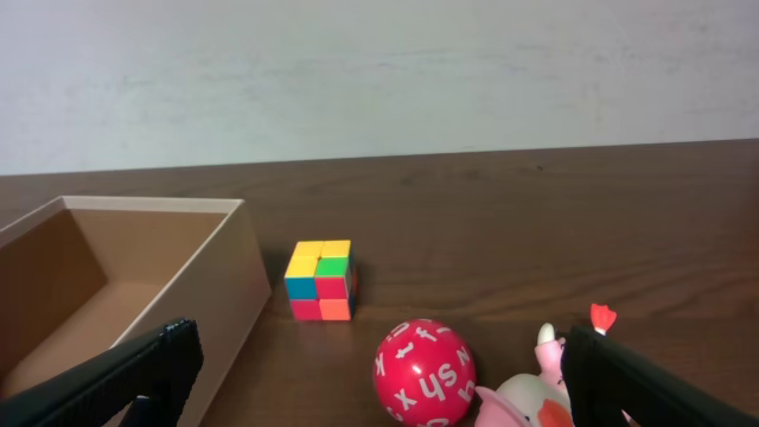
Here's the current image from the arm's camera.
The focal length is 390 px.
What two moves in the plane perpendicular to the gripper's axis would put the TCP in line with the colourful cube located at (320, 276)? left: 45mm, down: 102mm
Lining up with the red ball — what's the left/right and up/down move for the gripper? right: 27mm, down: 102mm
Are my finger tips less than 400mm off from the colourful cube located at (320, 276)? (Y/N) Y
